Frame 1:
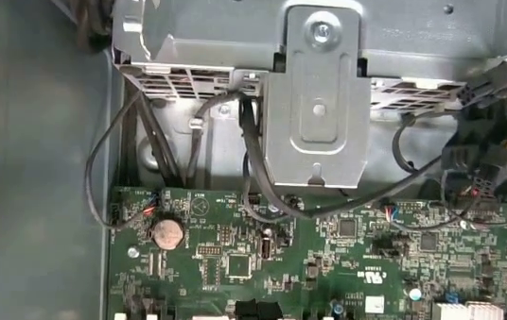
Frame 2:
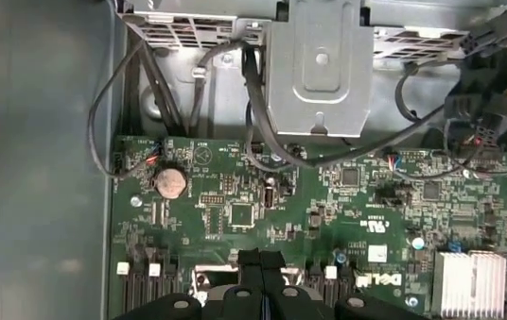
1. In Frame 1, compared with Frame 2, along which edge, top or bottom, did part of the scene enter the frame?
top
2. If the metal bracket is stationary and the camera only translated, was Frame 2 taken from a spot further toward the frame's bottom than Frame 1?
yes
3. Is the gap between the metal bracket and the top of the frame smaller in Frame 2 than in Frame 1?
yes
